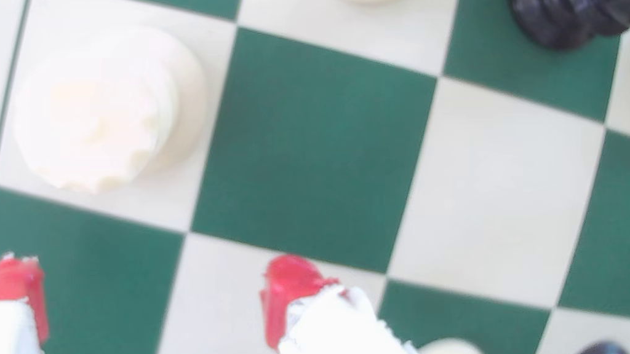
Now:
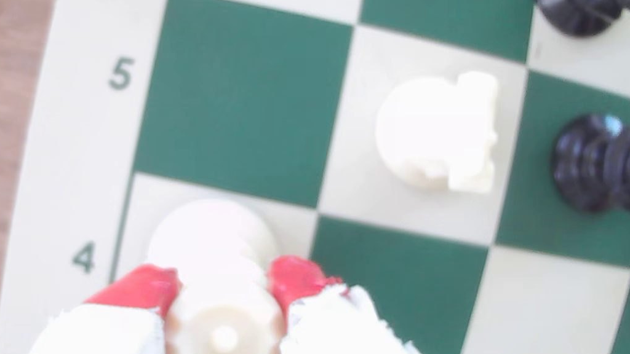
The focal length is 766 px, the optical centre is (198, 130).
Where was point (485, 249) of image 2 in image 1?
[432, 80]
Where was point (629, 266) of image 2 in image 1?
[602, 119]
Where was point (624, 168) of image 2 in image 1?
out of view
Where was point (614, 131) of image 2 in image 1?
out of view
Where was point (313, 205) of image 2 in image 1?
[231, 17]
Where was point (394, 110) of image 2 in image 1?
out of view
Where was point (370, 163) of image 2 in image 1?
out of view
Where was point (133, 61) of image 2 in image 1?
out of view
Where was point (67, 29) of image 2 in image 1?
out of view
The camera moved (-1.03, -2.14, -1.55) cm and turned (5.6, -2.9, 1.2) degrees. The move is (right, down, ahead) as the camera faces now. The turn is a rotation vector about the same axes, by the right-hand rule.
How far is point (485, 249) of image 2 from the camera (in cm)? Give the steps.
In image 1: (432, 80)
Lens distortion: too large to triangulate
Depth by eye ≈ 14.2 cm
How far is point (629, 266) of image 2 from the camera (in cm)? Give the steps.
In image 1: (602, 119)
Lens distortion: too large to triangulate
Depth by eye ≈ 13.9 cm
